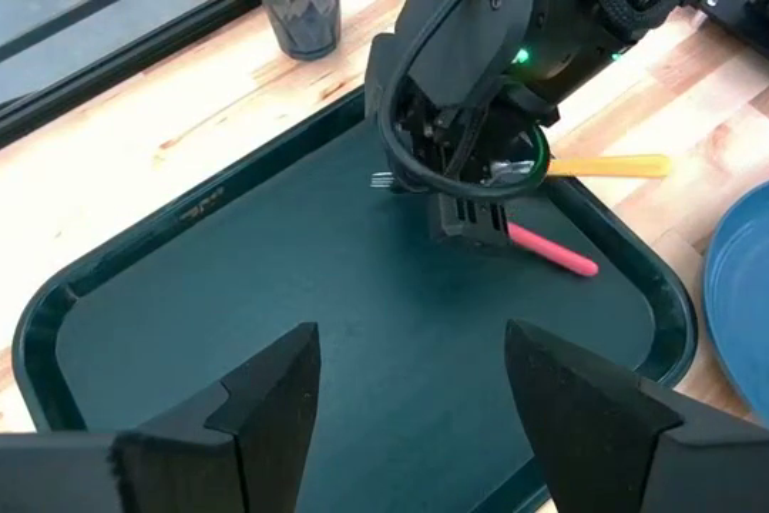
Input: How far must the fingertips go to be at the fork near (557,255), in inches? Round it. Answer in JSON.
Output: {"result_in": 12}
